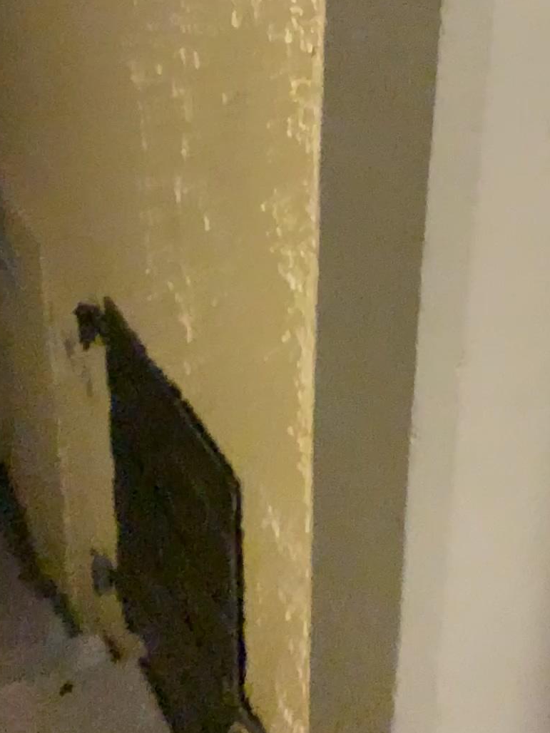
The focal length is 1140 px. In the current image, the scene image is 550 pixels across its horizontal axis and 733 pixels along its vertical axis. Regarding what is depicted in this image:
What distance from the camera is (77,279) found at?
2.24 meters

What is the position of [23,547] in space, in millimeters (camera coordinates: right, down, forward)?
(-854, 615, 3866)

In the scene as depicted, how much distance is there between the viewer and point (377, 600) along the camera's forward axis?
1077 millimetres

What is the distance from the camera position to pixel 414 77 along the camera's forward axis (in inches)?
33.5

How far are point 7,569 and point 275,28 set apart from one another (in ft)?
9.39

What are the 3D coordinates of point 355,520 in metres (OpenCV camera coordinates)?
(0.07, 0.14, 1.06)

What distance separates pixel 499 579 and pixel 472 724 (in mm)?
168

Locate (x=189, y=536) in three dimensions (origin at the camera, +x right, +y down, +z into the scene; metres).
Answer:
(-0.13, 0.25, 1.69)

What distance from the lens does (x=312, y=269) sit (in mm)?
1075

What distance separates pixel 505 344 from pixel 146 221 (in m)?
0.84

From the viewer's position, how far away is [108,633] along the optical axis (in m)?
2.51

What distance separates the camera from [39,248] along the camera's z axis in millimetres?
2685

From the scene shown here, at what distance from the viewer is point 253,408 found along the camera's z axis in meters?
1.31

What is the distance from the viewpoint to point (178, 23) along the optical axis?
1.33 m

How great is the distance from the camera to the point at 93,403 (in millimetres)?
2208
